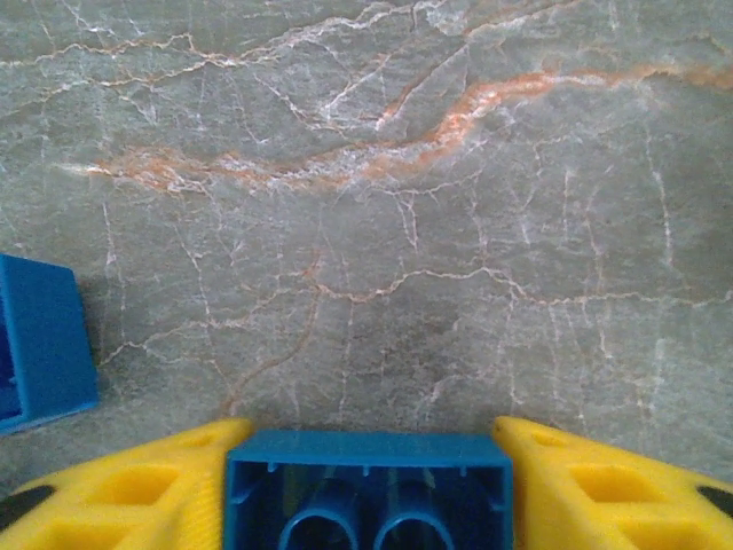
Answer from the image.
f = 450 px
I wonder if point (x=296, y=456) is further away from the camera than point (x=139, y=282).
No

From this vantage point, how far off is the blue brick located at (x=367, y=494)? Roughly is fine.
86 mm

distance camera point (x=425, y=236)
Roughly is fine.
102 mm

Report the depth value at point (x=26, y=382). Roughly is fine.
79 mm

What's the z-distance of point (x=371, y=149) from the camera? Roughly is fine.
106 mm

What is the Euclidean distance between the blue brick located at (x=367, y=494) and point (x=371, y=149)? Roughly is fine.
75 mm

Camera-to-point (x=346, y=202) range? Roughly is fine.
105 mm

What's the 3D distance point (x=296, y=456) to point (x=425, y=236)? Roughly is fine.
54 mm

